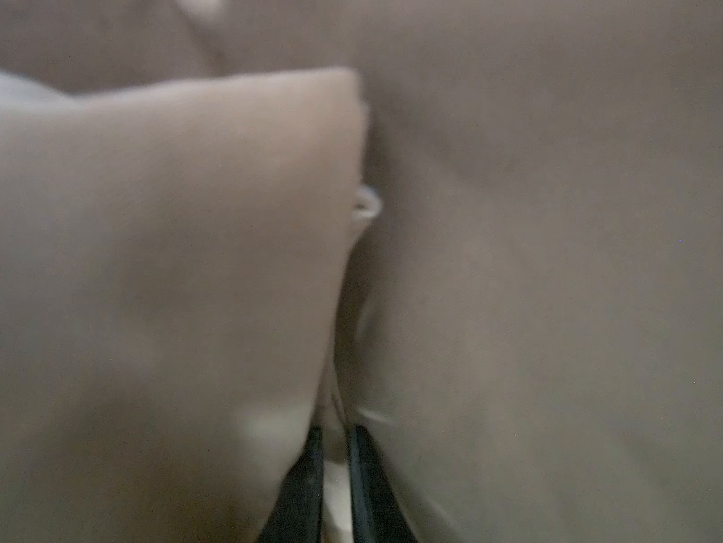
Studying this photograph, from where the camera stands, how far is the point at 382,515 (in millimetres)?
62

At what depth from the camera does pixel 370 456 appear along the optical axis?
0.258 feet

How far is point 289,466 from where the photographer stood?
85 millimetres

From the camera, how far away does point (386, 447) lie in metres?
0.08

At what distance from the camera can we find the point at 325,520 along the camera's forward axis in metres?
0.08

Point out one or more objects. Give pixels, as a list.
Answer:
- tan skirt (146, 258)
